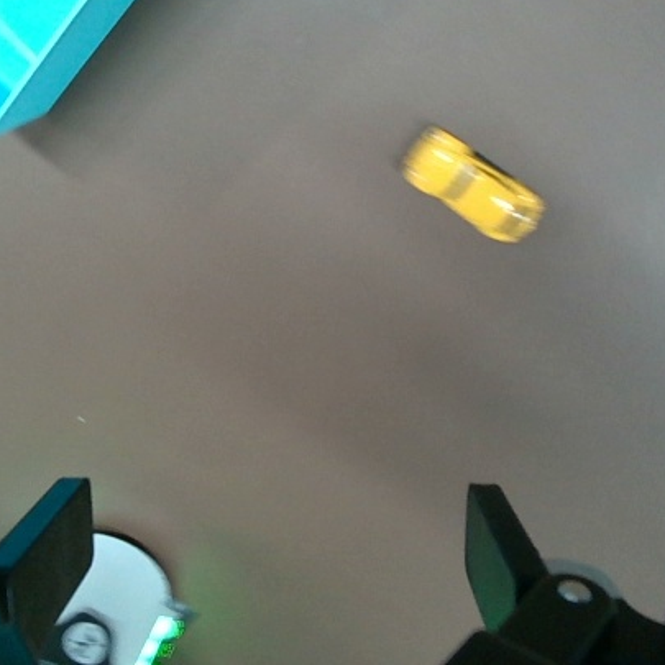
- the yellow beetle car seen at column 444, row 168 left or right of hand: Right.
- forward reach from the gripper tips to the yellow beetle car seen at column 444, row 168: 32.7 centimetres.
